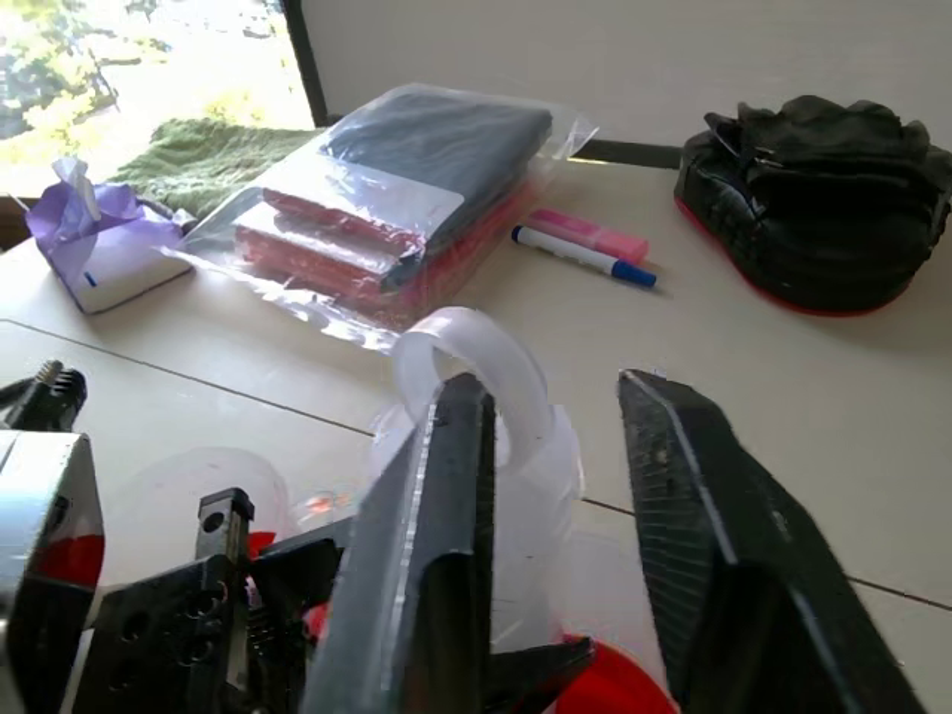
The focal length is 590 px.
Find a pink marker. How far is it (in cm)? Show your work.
Location: (606, 241)
Edges: (529, 215), (646, 254)
Size in pixels = √((646 − 529)² + (254 − 215)²) = 123 px
Real size ≈ 9.8 cm
Distance = focal length × real size / size in pixels = 590 × 9.8 / 123 = 47.0 cm
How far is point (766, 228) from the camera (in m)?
0.36
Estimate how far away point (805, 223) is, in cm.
35.6
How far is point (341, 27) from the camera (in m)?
0.80
